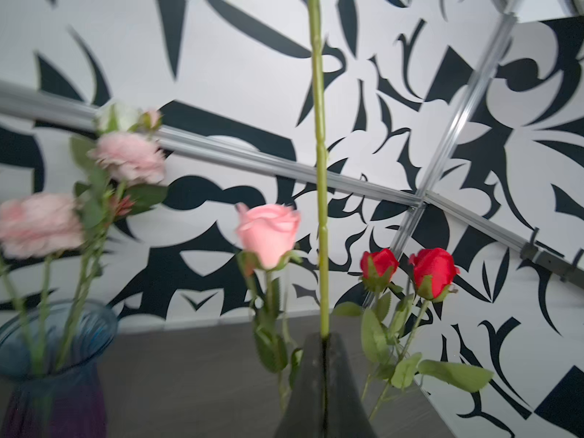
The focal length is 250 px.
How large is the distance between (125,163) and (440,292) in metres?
0.41

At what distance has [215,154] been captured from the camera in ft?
1.59

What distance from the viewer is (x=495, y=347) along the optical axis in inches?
22.38

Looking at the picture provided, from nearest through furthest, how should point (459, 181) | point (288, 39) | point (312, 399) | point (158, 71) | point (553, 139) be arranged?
1. point (312, 399)
2. point (158, 71)
3. point (288, 39)
4. point (553, 139)
5. point (459, 181)

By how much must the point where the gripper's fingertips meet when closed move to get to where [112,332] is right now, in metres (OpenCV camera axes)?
(-0.221, 0.078, 0.225)

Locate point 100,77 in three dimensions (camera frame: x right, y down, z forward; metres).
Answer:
(-0.288, -0.202, 0.402)

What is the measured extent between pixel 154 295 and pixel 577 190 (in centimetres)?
95.7

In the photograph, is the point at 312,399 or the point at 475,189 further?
the point at 475,189

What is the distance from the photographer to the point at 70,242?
0.30 meters

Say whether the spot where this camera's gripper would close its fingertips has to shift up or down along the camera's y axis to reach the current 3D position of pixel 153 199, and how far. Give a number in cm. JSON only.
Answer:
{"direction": "up", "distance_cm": 7.6}

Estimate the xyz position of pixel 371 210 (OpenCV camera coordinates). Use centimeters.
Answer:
(25.2, -2.5, 74.4)

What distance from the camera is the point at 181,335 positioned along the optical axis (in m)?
0.60

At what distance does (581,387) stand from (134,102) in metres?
0.97

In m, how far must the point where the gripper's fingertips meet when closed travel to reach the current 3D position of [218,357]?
0.57

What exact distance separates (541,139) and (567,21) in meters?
0.27

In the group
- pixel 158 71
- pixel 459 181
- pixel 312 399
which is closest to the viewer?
pixel 312 399

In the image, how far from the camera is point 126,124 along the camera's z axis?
1.217 ft

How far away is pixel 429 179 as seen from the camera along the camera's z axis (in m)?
0.76

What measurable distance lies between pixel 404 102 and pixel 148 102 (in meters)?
0.58

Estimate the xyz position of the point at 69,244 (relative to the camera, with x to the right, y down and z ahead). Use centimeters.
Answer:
(-23.9, 2.5, 29.7)

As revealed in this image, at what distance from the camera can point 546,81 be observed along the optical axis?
51.9 cm

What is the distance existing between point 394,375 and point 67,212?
0.39 m

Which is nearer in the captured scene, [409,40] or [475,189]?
[409,40]

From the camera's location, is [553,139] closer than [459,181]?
Yes

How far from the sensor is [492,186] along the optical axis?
0.61 metres

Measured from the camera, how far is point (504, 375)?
0.55 meters

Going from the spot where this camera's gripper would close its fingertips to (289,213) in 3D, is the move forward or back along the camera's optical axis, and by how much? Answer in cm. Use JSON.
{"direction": "forward", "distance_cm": 12.5}
